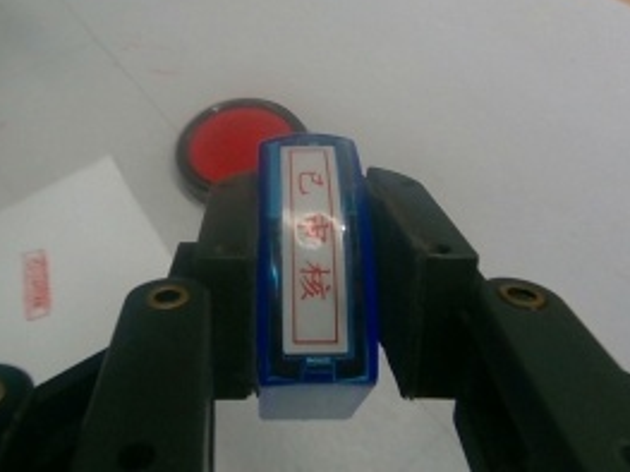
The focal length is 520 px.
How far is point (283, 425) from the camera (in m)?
0.195
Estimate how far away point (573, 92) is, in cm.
29.7
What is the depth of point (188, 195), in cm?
26.4
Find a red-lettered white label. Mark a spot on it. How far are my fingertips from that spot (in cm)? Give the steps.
Where the fingertips would meet: pixel (306, 214), depth ≈ 11.2 cm
Red-lettered white label: pixel (312, 209), depth ≈ 9.1 cm
Forward = object depth − fingertip depth = 9.1 − 11.2 = -2.1 cm
Right of the fingertips ≈ -0.1 cm
Down from the fingertips ≈ -0.2 cm
Straight-line distance = √(forward² + right² + down²) = √((-2.1)² + (-0.1)² + (-0.2)²) = 2.1 cm
